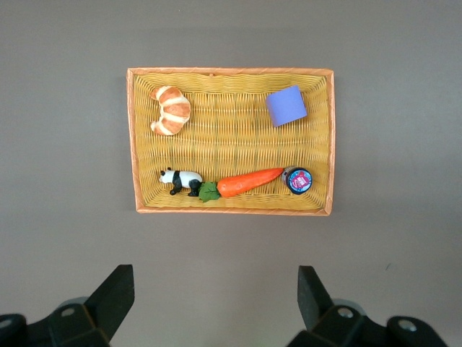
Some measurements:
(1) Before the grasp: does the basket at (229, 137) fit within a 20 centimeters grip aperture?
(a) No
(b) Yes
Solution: a
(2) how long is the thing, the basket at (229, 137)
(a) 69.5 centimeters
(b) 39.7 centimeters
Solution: b
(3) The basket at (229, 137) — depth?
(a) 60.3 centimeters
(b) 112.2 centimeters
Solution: a
